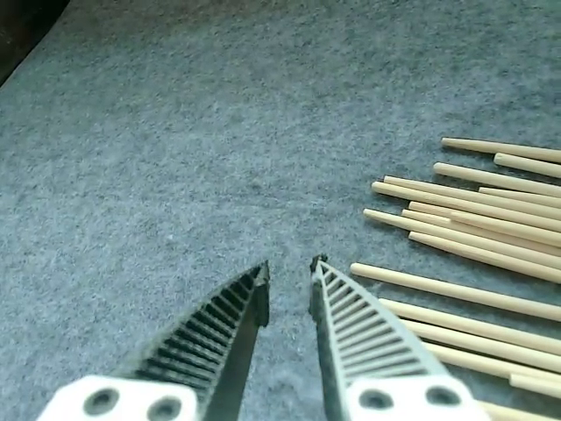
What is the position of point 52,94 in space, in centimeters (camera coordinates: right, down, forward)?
(-22.4, -11.4, 39.0)

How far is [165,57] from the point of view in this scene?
35.9cm

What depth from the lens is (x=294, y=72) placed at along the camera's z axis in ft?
0.945

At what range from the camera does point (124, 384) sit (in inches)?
3.01

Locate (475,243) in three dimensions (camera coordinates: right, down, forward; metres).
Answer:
(0.087, 0.015, 0.176)

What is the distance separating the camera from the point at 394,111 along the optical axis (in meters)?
0.238

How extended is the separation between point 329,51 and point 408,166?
4.82 inches

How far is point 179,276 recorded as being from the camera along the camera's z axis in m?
0.224

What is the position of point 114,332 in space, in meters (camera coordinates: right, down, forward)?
(-0.091, 0.067, 0.218)

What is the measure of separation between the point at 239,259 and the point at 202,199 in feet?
0.177

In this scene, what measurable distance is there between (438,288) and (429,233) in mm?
27

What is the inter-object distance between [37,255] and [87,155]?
0.087 metres

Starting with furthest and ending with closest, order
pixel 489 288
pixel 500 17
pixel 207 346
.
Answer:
pixel 500 17
pixel 489 288
pixel 207 346

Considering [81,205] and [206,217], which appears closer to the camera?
[206,217]

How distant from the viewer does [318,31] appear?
30.5 centimetres

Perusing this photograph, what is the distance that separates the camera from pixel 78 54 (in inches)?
16.45

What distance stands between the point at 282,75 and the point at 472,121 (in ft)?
0.447

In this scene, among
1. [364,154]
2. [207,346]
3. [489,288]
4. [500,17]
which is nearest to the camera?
[207,346]

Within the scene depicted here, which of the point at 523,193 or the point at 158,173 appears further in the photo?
the point at 158,173

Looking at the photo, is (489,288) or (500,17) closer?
(489,288)

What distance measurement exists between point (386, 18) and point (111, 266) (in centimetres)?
25.3

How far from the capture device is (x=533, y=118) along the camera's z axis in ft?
0.674

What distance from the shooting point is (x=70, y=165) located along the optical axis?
1.036 ft
